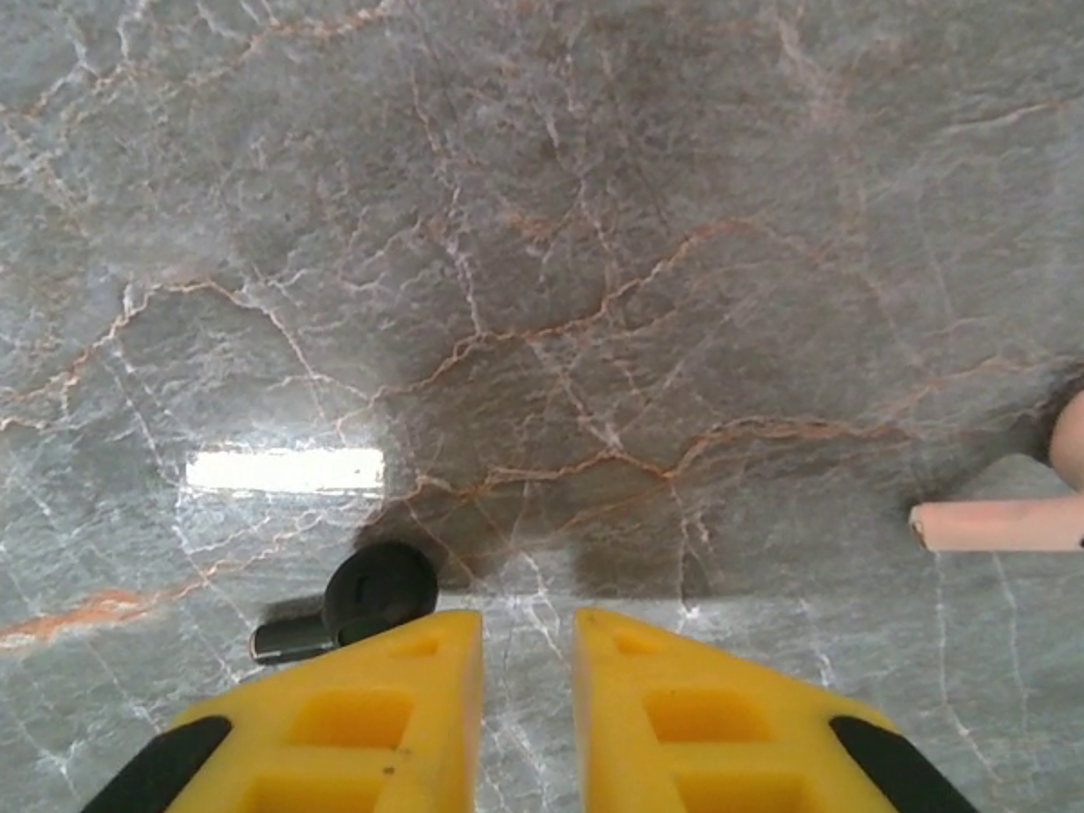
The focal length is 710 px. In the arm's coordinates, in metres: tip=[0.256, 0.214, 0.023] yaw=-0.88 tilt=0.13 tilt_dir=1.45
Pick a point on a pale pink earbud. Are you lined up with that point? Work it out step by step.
Pale pink earbud: at (1010, 521)
Where the gripper would land: (533, 594)
Offset right in the image ≈ 0.059 m
Offset up in the image ≈ 0.019 m
Image right, in the arm's axes = (cos(yaw), sin(yaw)) = (cos(-0.88), sin(-0.88)) = (0.637, -0.771)
Image up, in the arm's axes = (-sin(yaw), cos(yaw)) = (0.771, 0.637)
Move = offset right × image right + offset up × image up = 0.059 × (0.637, -0.771) + 0.019 × (0.771, 0.637) = (0.052, -0.033) m
New position = tip + move = (0.256, 0.214) + (0.052, -0.033) = (0.308, 0.181) m
Distance to move = √(0.052² + (-0.033)²) = 0.062 m
Lined up (within 0.02 m)? 0.062 ≥ 0.02, so no
